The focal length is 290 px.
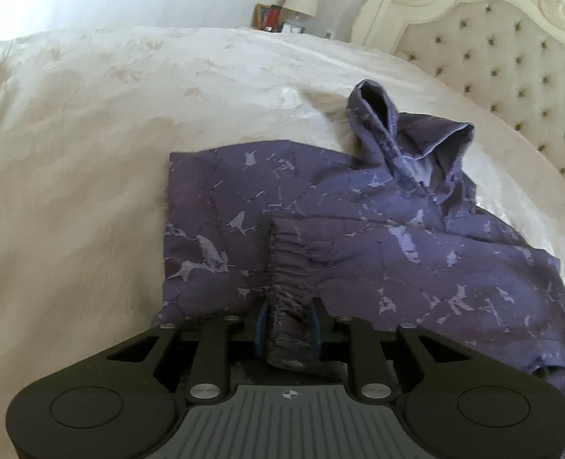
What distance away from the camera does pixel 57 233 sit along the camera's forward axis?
0.13 meters

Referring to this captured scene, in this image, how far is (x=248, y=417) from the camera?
0.171 feet

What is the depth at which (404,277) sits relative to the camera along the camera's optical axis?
0.18 metres

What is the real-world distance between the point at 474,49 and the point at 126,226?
146.5 cm

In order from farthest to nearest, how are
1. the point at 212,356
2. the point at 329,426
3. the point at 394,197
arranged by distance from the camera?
the point at 394,197, the point at 212,356, the point at 329,426

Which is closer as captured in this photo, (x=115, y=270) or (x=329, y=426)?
(x=329, y=426)

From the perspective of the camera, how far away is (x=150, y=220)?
161 mm

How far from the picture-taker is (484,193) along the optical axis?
16.09 inches

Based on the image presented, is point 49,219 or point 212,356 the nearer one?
point 212,356

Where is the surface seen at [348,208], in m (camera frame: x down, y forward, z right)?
(-0.016, 0.211, 0.049)

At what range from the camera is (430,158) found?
0.36 m

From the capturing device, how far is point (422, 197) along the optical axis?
283 mm

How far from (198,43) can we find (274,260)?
50.0 cm

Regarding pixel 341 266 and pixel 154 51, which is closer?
pixel 341 266

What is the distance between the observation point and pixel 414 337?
0.08m

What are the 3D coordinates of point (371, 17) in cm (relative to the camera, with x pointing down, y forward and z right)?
(-110.5, 114.5, 45.0)

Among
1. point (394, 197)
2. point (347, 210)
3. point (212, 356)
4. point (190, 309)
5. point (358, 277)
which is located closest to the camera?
point (212, 356)

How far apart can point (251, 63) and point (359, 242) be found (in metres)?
0.41

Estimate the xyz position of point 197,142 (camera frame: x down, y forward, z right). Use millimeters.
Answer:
(-74, 229, -71)

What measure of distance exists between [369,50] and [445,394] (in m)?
1.30

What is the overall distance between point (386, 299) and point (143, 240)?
0.15 m

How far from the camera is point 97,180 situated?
0.17m

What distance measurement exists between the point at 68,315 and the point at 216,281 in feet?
0.26
